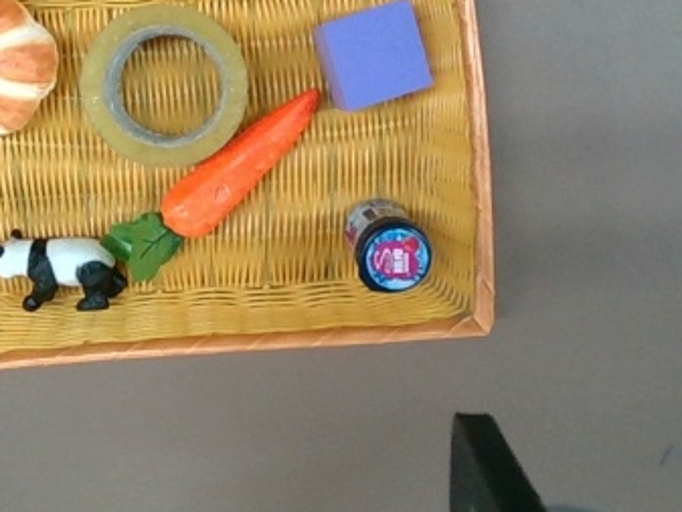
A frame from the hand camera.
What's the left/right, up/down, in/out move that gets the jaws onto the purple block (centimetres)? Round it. 8 right, 11 up, 36 forward
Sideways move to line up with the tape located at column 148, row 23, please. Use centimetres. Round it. 7 left
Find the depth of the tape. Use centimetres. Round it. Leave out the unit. 52
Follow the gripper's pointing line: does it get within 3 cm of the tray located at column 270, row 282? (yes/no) No
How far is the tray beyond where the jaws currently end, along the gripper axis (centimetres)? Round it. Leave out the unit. 43
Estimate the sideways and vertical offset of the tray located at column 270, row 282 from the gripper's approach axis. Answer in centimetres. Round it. 1 right, 6 down
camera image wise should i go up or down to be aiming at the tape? up
